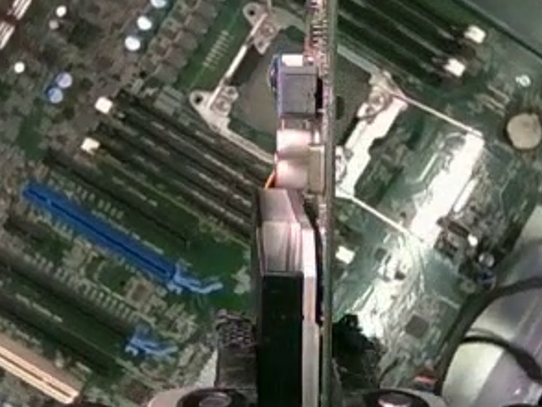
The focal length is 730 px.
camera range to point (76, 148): 39 centimetres.
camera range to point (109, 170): 39 centimetres.
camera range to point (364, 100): 39 centimetres.
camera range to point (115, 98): 38 centimetres.
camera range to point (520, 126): 39 centimetres.
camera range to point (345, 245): 40 centimetres.
